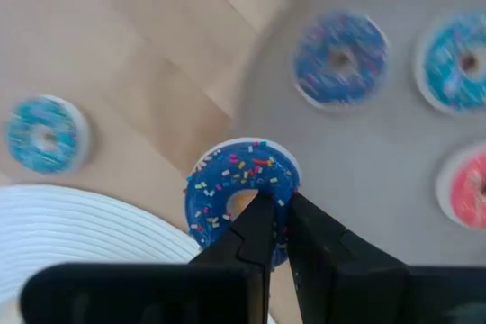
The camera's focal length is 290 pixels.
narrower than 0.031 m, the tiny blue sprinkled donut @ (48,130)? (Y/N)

N.

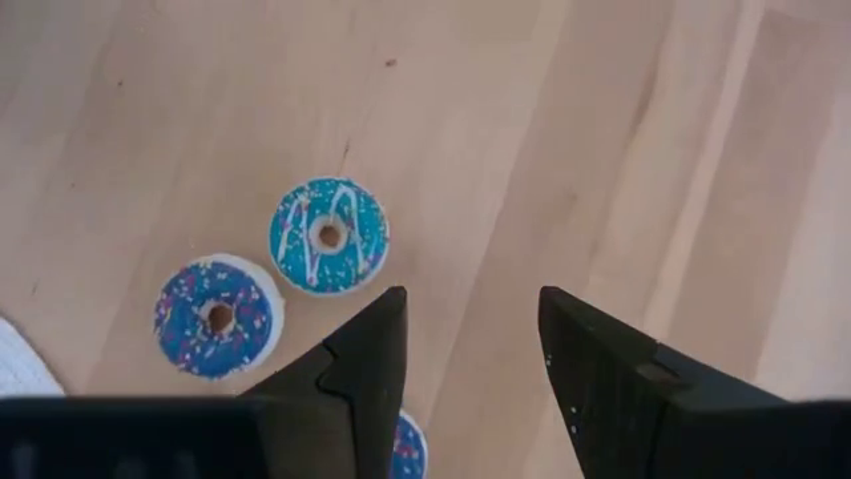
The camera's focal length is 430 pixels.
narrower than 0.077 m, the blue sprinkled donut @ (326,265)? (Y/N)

Y.

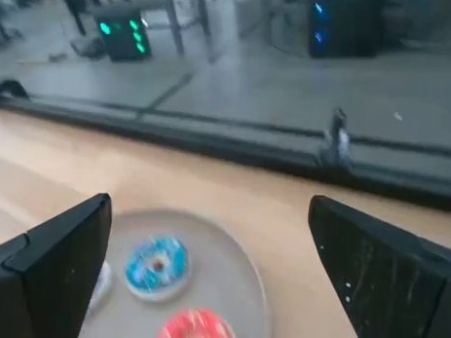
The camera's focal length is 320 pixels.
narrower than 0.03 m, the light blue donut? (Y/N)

N.

